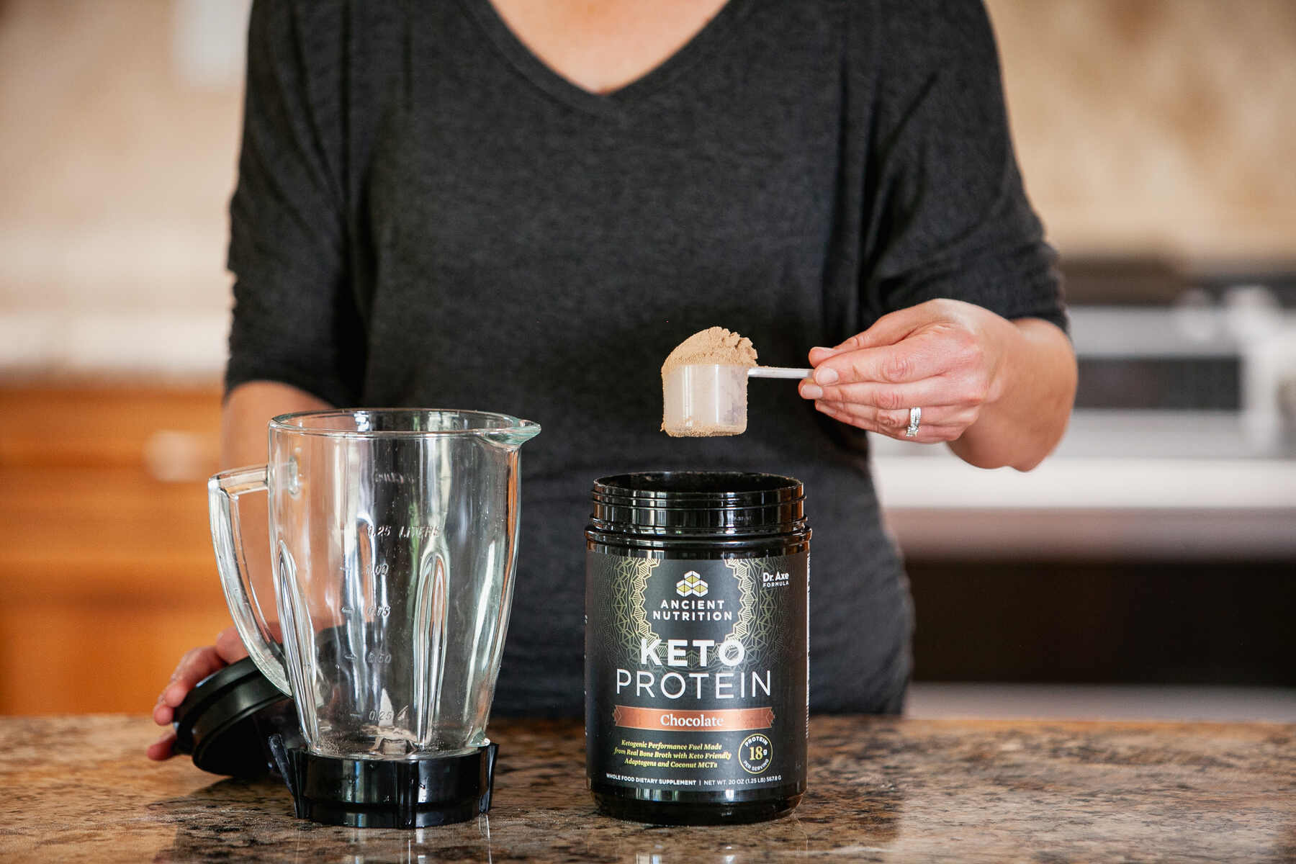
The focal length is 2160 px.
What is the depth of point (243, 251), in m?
1.640
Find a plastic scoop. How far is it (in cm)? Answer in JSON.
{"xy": [712, 398], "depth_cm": 129.8}
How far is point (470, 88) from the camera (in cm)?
159.6
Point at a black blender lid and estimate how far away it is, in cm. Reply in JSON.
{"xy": [227, 721], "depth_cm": 123.2}
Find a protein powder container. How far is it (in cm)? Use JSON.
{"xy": [696, 648], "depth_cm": 113.3}
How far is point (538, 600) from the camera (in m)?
1.578
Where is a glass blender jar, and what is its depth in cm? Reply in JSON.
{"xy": [382, 604], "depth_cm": 118.6}
